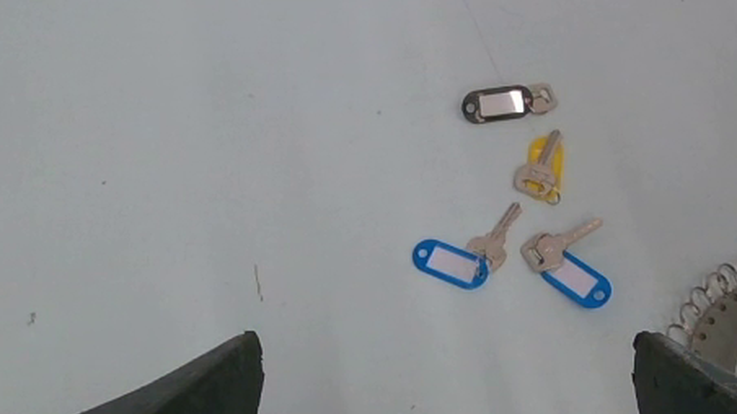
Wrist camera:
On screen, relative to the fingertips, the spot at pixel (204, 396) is lower.
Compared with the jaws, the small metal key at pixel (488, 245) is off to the right.
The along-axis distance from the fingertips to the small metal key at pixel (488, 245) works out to 18 centimetres.
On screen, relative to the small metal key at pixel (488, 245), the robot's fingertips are lower.
